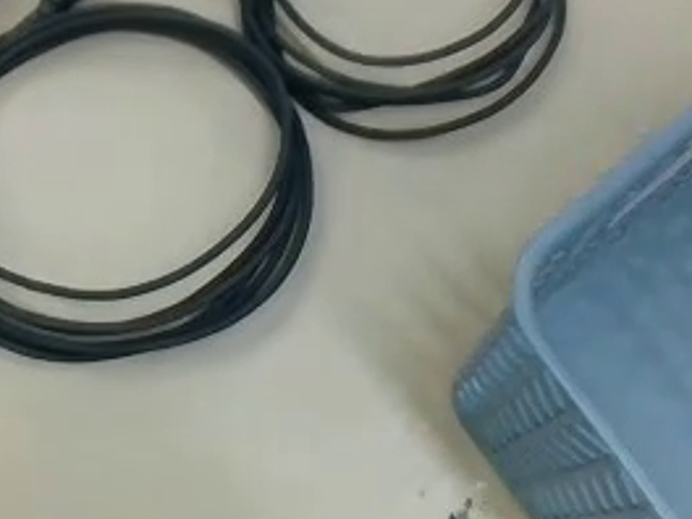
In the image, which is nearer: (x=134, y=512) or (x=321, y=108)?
(x=134, y=512)

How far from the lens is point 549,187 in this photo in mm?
413

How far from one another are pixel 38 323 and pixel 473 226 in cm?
18.5

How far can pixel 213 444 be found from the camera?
358mm

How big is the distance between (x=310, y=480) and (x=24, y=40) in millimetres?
225

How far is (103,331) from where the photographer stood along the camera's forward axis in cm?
35.9

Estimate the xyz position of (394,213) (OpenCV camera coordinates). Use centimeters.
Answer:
(2.1, -1.9, 40.0)

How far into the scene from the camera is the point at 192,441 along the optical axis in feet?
1.172

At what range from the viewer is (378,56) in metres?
0.398

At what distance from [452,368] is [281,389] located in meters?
0.070

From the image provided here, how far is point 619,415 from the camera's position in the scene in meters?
0.380

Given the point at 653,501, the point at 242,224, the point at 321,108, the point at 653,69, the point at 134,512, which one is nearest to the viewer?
the point at 653,501

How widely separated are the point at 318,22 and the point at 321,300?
132 mm

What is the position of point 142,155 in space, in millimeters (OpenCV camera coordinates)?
(-86, -44, 393)

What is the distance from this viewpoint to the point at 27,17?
40.9 centimetres

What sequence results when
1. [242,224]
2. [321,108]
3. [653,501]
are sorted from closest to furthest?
[653,501]
[242,224]
[321,108]

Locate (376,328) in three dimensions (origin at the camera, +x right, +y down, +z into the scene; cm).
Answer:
(1.2, 2.8, 38.2)

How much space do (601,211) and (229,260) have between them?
16.2 centimetres

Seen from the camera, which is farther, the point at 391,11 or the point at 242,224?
the point at 391,11

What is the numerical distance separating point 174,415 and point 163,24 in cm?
17.2

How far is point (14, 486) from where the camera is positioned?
342 millimetres

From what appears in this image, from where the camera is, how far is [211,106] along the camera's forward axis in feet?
1.329

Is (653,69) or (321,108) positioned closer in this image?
(321,108)
